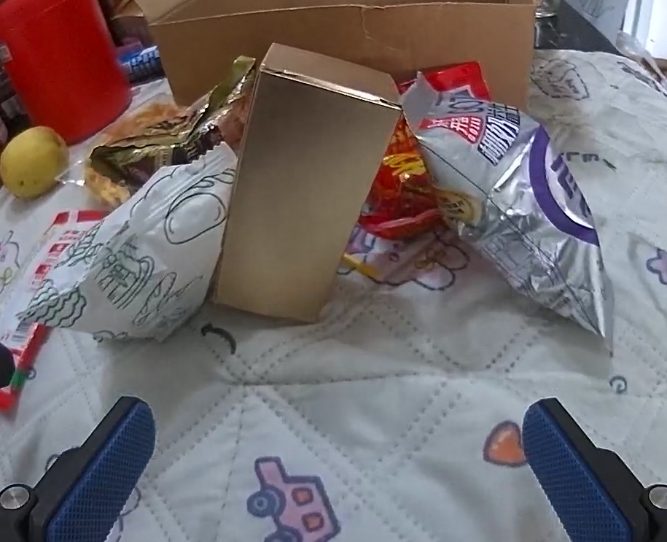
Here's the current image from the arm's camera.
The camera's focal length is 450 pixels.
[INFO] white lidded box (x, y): White lidded box not found
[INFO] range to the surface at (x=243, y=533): 0.134 m
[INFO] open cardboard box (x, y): (x=348, y=11)
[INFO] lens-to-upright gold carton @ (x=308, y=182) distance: 0.142 m
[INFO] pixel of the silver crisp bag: (x=523, y=208)
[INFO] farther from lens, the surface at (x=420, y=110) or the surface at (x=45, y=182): The surface at (x=45, y=182)
